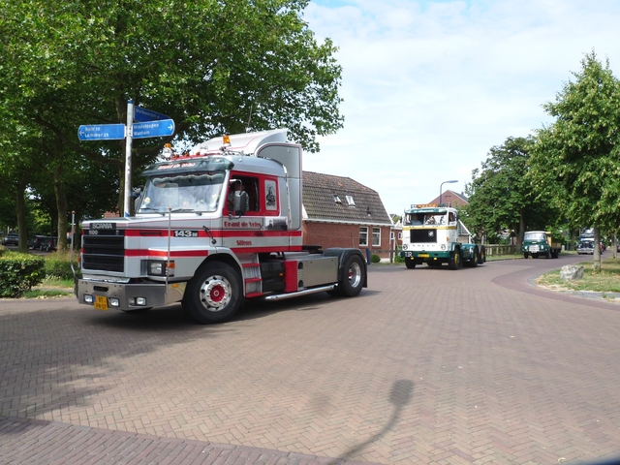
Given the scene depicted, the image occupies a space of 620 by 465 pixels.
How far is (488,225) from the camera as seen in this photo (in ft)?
163

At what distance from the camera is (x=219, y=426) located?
14.4 ft

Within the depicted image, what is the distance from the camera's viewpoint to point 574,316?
34.9ft

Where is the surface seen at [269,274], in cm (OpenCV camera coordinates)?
(-82, 86, 1053)

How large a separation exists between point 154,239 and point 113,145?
49.5 ft

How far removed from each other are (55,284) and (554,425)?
13857 millimetres

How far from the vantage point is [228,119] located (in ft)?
64.8

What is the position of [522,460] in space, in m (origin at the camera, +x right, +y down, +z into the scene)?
(1.57, 1.68, 3.81)

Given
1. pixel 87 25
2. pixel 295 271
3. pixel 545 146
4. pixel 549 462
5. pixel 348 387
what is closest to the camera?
pixel 549 462

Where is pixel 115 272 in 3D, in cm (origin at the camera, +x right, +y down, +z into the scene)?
(-323, 67, 859)

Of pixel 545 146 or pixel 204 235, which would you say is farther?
pixel 545 146

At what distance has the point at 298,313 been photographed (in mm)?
10625

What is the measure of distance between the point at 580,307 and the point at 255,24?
43.0 ft

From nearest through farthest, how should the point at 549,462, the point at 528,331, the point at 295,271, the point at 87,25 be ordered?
the point at 549,462, the point at 528,331, the point at 295,271, the point at 87,25

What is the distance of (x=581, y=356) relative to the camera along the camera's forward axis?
7043mm

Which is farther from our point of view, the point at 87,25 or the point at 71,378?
the point at 87,25

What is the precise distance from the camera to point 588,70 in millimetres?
19375

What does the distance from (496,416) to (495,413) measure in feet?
0.25

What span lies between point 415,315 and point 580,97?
13.3 m

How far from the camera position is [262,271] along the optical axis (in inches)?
407

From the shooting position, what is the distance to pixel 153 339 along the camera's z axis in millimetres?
7984

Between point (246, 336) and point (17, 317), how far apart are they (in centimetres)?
472

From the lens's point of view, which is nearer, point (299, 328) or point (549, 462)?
point (549, 462)
